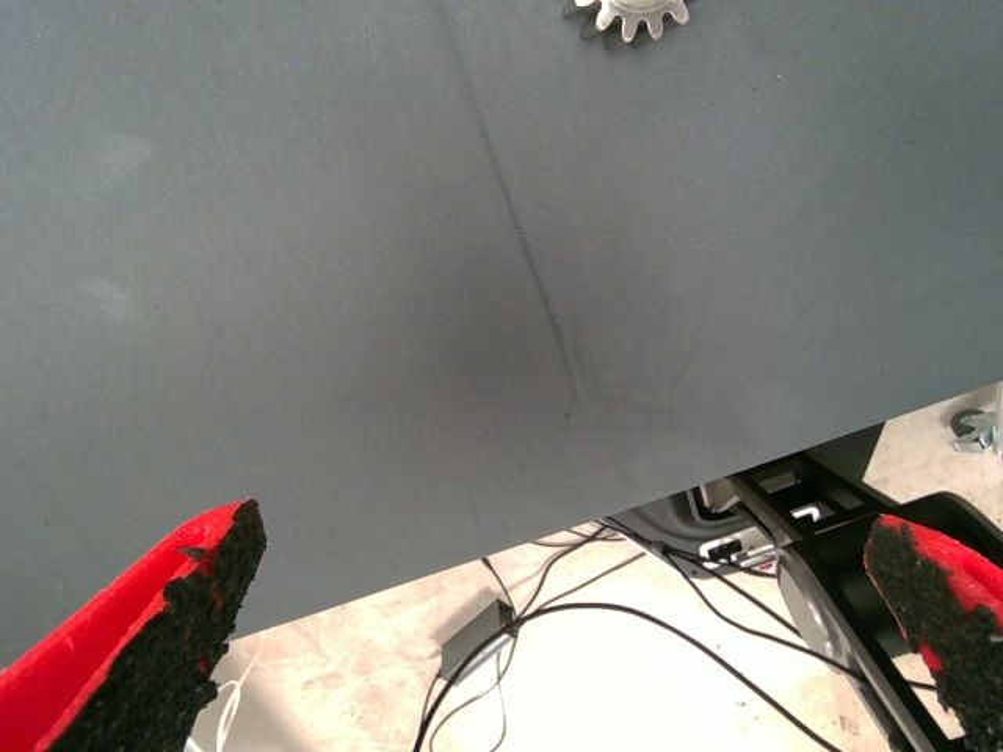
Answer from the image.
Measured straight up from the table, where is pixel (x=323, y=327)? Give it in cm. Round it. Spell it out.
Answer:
zero centimetres
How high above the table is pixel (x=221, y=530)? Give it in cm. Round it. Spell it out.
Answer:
twenty centimetres
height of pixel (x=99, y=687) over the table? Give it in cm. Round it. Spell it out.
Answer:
twenty-two centimetres
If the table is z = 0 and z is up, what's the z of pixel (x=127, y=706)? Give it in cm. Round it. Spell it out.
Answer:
twenty-two centimetres
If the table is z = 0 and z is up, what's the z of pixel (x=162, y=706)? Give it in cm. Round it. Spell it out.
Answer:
twenty-one centimetres
